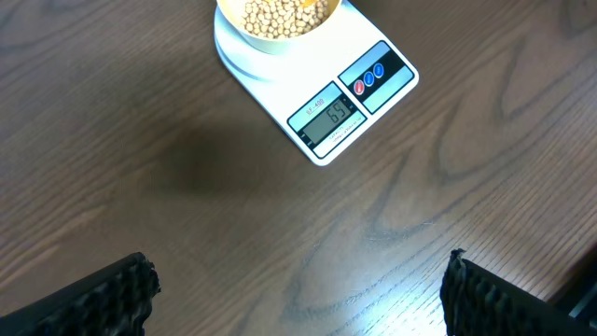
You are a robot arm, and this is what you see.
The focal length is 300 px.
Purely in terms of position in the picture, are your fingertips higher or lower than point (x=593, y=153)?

lower

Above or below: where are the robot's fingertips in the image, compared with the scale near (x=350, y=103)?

below

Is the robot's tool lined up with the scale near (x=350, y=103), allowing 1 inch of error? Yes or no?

no

